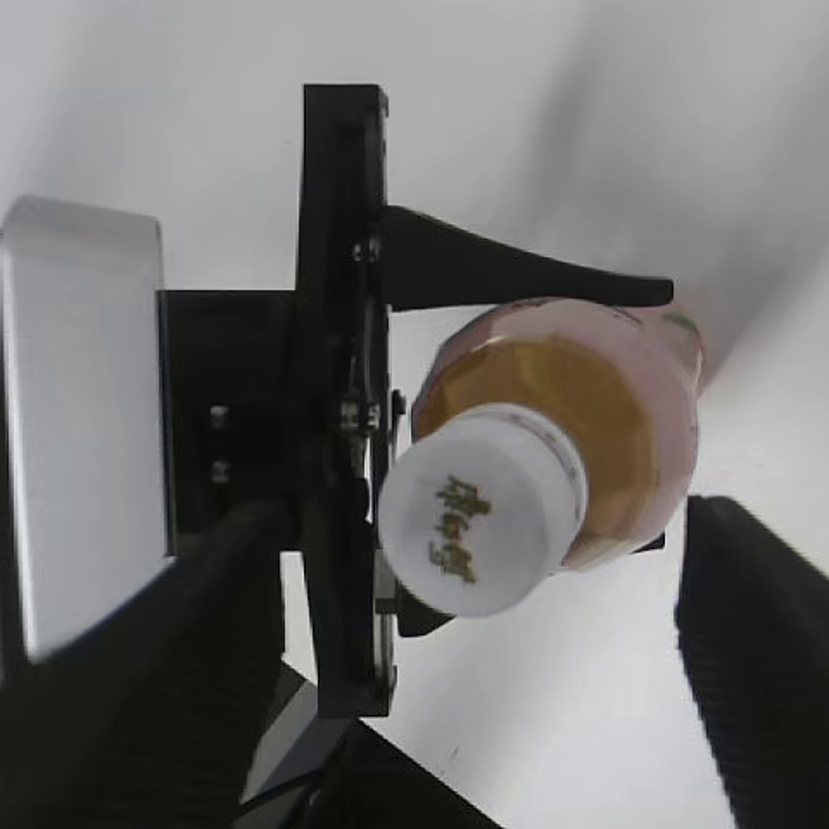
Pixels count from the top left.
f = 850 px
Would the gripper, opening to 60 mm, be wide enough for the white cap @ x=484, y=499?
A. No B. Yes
B.

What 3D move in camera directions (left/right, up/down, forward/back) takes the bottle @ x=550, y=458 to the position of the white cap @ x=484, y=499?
9 mm to the left, 5 mm down and 6 mm back

